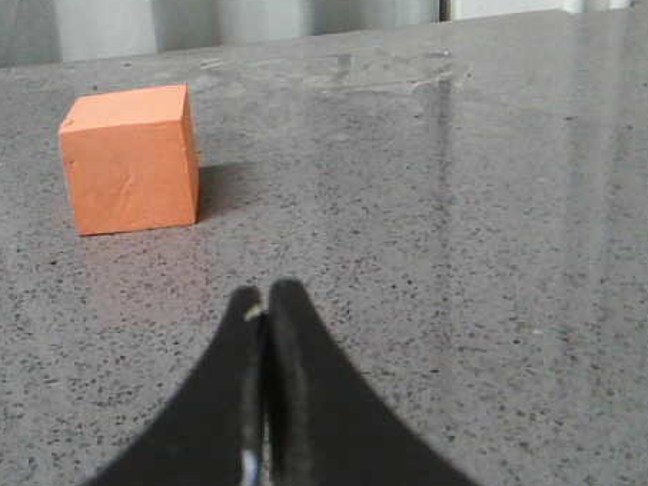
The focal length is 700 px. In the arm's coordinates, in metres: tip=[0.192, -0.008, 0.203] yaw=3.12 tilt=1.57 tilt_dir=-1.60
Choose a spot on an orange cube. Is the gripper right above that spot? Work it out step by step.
Orange cube: at (130, 160)
Spot straight below the gripper: below the picture
Offset right in the picture ≈ -0.077 m
Offset up in the picture ≈ 0.230 m
Picture right, in the arm's axes = (cos(yaw), sin(yaw)) = (cos(3.12), sin(3.12)) = (-1.000, 0.022)
Picture up, in the arm's axes = (-sin(yaw), cos(yaw)) = (-0.022, -1.000)
Move = offset right · picture right + offset up · picture up = -0.077 · (-1.000, 0.022) + 0.230 · (-0.022, -1.000) = (0.072, -0.232) m
Goal = tip + move = (0.192, -0.008) + (0.072, -0.232) = (0.264, -0.240) m
Distance to move = √(0.072² + (-0.232)²) = 0.243 m
Lined up (within 0.02 m)? 0.243 ≥ 0.02, so no
